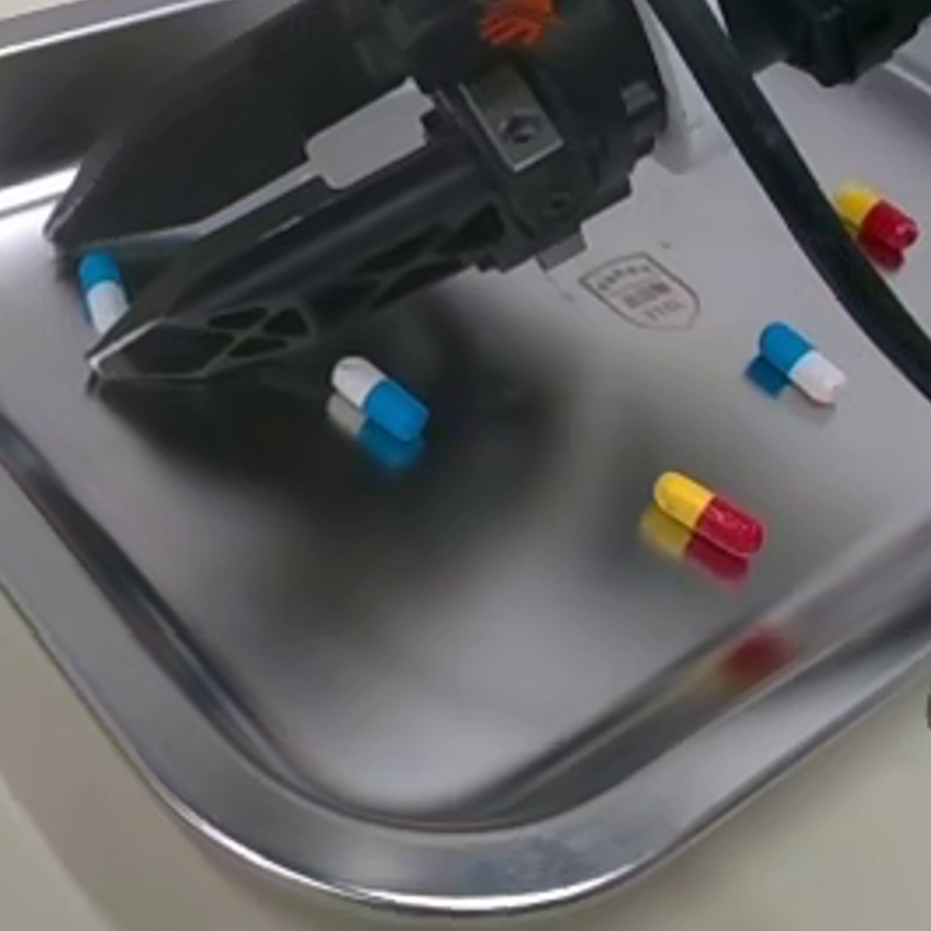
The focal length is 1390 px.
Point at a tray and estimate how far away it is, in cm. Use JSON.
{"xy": [428, 684], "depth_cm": 21.0}
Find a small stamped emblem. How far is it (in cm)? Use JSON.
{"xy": [638, 288], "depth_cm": 28.1}
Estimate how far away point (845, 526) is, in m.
0.243
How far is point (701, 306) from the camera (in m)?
0.280
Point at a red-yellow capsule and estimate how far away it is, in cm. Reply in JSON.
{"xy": [873, 208], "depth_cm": 30.0}
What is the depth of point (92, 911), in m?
0.178
